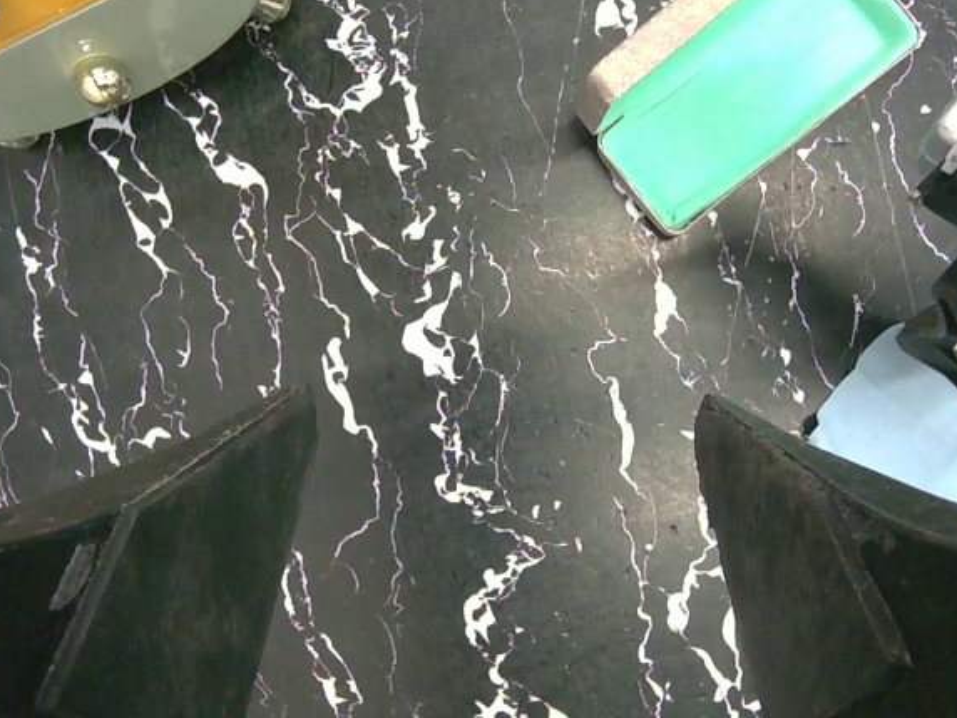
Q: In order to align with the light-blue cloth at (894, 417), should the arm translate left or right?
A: right
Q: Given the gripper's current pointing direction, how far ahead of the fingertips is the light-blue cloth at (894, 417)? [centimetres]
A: 10.1 centimetres
